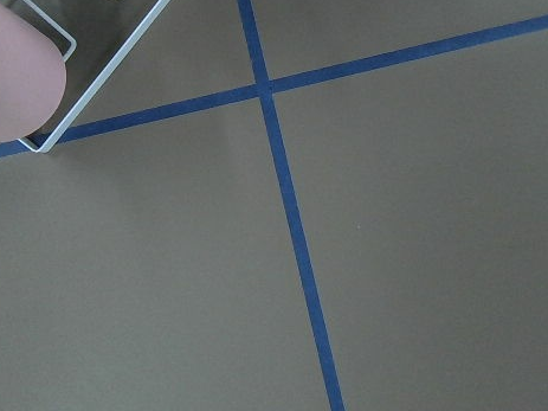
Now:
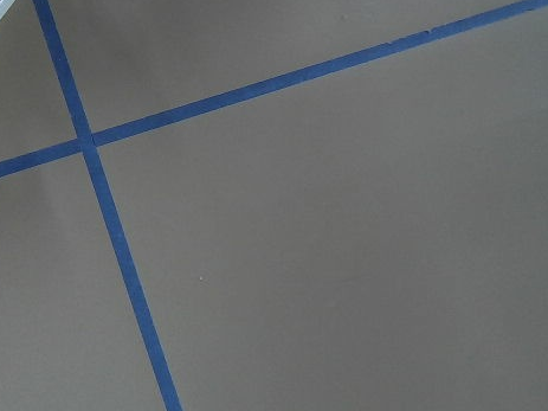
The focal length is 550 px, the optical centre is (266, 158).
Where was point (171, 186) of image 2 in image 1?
[338, 137]
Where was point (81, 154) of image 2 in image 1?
[258, 99]
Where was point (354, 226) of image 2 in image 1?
[518, 195]
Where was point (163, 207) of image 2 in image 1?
[330, 156]
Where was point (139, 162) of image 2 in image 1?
[310, 111]
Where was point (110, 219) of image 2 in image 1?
[280, 162]
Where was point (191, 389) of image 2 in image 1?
[340, 329]
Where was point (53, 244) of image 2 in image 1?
[227, 180]
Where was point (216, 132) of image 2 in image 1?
[386, 88]
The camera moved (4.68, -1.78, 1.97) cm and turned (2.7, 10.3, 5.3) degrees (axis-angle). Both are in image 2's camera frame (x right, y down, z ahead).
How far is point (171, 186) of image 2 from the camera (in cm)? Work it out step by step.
Match in image 1: (338, 137)
Lens distortion: small
Corrected for the turn = (338, 137) rotated by (-2.7, -10.3, -5.3) degrees = (238, 161)
Parallax in x = 238 - 171 = 67 px
Pixels from centre = 238 - 266 = -28 px
Depth = (focal length · move right - pixels from centre · move ahead) / parallax = (550 · 4.68 - (-28) · 1.97) / 67 = (2574 - (-55.16)) / 67 = 2629.16 / 67 = 39.2 cm
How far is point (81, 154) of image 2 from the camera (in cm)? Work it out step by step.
Match in image 1: (258, 99)
Lens distortion: small
Corrected for the turn = (258, 99) rotated by (-2.7, -10.3, -5.3) degrees = (154, 130)
Parallax in x = 154 - 81 = 73 px
Pixels from centre = 154 - 266 = -112 px
Depth = (focal length · move right - pixels from centre · move ahead) / parallax = (550 · 4.68 - (-112) · 1.97) / 73 = (2574 - (-220.64)) / 73 = 2794.64 / 73 = 38.3 cm
